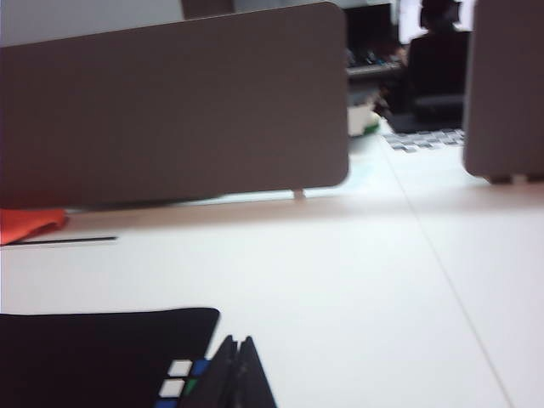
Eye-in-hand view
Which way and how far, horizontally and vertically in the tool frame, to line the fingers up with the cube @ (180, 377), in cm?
left by 6.8 centimetres, down by 18.9 centimetres

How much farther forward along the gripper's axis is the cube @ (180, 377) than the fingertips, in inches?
about 4.7 inches

